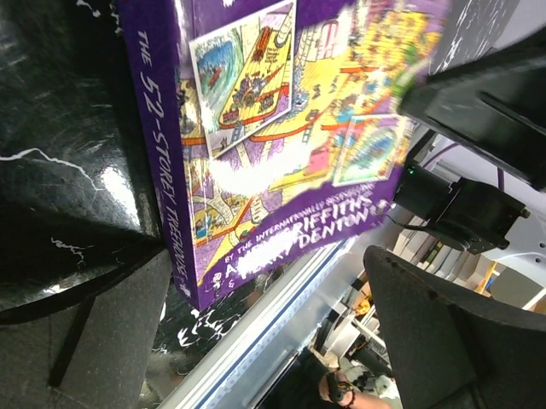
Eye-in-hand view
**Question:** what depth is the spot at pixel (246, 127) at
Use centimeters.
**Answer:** 11.1 cm

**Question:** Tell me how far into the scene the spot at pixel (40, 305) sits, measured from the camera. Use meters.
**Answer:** 0.079 m

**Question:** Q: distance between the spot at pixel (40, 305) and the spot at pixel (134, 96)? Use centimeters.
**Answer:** 6.1 cm

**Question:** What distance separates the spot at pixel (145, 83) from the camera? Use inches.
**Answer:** 3.5 in

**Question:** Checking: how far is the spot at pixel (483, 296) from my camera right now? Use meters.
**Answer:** 0.085 m

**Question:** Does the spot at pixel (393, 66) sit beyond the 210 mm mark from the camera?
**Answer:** nope

